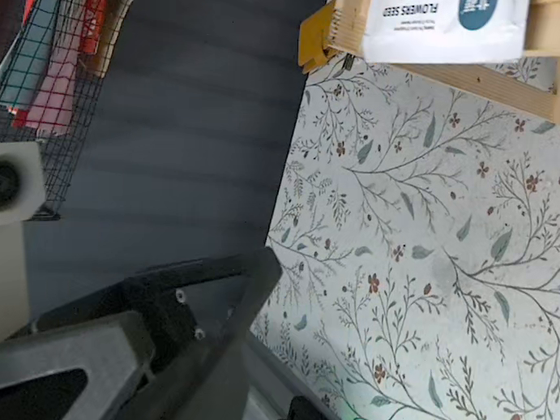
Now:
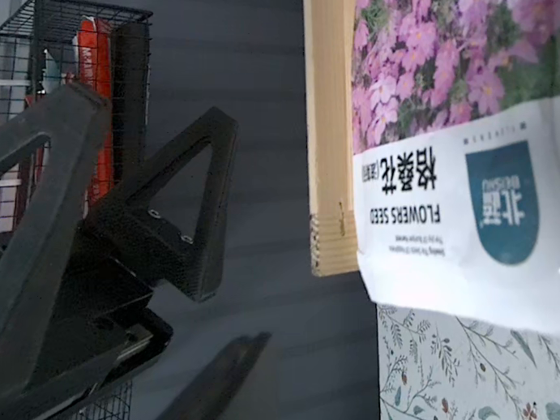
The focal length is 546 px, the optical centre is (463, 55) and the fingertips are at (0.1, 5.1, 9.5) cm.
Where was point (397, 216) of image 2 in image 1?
[406, 10]
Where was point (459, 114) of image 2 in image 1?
out of view
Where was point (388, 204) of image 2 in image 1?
[401, 5]
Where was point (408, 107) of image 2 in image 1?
out of view
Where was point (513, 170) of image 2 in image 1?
out of view
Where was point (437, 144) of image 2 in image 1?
out of view
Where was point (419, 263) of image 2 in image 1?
[414, 35]
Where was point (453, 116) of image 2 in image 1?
out of view
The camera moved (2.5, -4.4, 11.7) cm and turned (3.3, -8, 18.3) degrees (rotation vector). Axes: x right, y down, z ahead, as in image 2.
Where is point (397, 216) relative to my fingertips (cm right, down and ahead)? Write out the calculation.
Match in image 1: (406, 10)
Lens distortion: small, but non-square pixels can throw off triangulation
Depth by eye ≈ 15.4 cm
Right of the camera ≈ -1.9 cm
Down from the camera ≈ 4.2 cm
Offset = (right, down, depth) - fingertips = (-1.9, 4.2, 15.4) - (0.1, 5.1, 9.5) = (-2.0, -0.9, 5.9) cm
Between the fingers? no
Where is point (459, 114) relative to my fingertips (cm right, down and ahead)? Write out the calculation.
Match in image 1: out of view, so can't triangulate
Depth by eye ≈ 13.2 cm
Right of the camera = (x - centre x) * depth / focal length = (459 - 463) * 13.2 / 546 = -0.1 cm
Down from the camera = (y - centre y) * depth / focal length = (114 - 55) * 13.2 / 546 = 1.4 cm
Offset = (right, down, depth) - fingertips = (-0.1, 1.4, 13.2) - (0.1, 5.1, 9.5) = (-0.2, -3.7, 3.7) cm
Between the fingers? no
